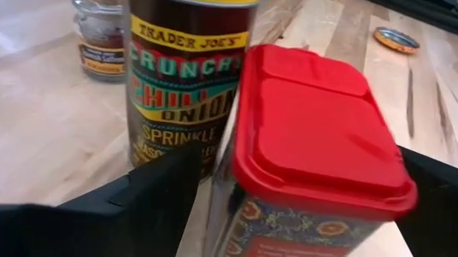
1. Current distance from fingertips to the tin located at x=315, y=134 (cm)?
4.2 centimeters in a straight line.
